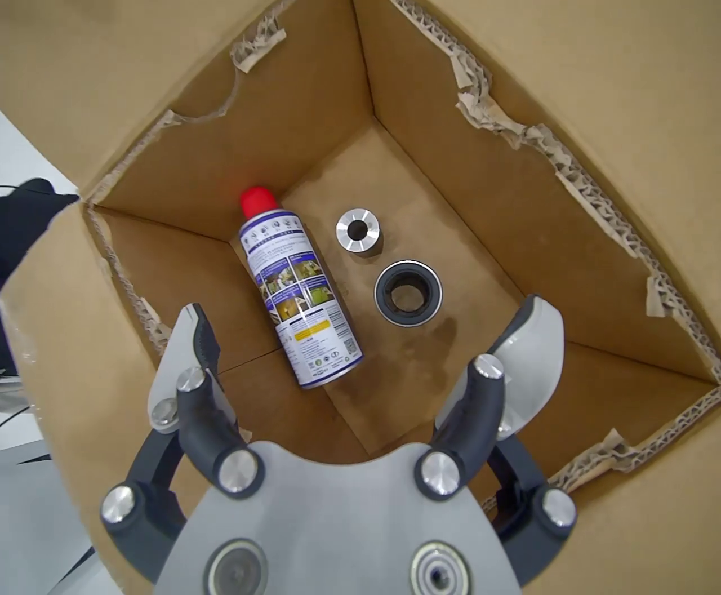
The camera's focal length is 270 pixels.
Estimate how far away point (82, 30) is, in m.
0.13
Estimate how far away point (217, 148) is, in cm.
20.0
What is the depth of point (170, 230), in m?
0.23
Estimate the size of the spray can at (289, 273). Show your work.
Actual size ≈ 19.7 cm
Opposite edges: (252, 187), (335, 379)
Apparent size = sqrt((335 - 252)^2 + (379 - 187)^2) = 209 px
